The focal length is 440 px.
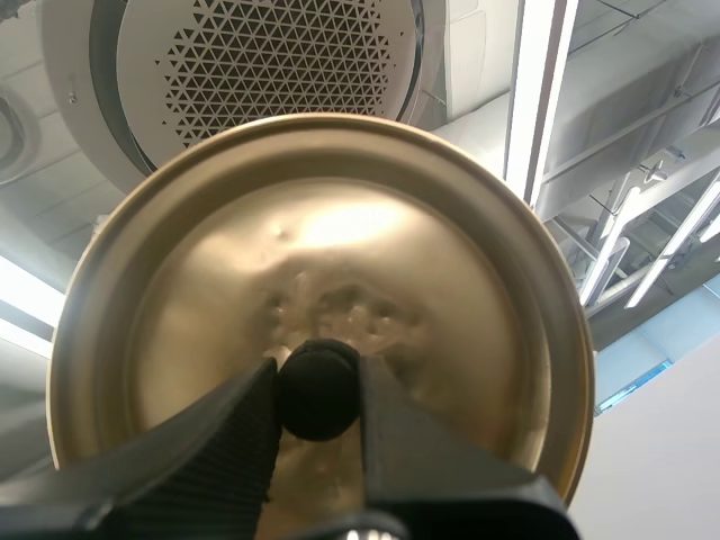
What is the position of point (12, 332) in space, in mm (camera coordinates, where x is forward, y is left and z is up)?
(1879, 1542, -277)

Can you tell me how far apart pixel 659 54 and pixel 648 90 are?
0.224 m

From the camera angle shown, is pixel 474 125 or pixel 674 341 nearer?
pixel 474 125

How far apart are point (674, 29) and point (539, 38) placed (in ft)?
6.433

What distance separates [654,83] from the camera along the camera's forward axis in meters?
2.953

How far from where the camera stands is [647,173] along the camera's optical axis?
3836mm

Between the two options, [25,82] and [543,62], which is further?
[543,62]

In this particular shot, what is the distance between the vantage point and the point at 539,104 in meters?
2.010

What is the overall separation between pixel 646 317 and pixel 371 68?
5.234m

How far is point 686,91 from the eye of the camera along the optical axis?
10.584ft

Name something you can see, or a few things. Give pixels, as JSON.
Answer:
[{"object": "gold lid", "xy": [450, 294]}]

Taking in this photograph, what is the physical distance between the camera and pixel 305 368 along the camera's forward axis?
0.123 metres

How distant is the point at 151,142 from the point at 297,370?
50.19 inches

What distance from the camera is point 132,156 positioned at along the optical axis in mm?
1251

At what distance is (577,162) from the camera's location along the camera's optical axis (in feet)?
10.545

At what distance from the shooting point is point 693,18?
2933 millimetres

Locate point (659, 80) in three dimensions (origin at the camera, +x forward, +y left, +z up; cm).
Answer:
(295.9, -199.4, 128.9)
